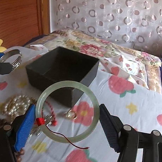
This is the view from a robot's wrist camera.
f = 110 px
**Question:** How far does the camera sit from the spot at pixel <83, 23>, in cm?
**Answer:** 185.6

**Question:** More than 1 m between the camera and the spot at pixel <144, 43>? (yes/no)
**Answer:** yes

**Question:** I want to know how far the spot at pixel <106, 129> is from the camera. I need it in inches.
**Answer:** 3.7

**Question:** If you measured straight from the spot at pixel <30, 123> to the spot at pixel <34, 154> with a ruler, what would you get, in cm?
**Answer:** 9.8

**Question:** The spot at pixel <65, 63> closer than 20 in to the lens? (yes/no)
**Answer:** yes

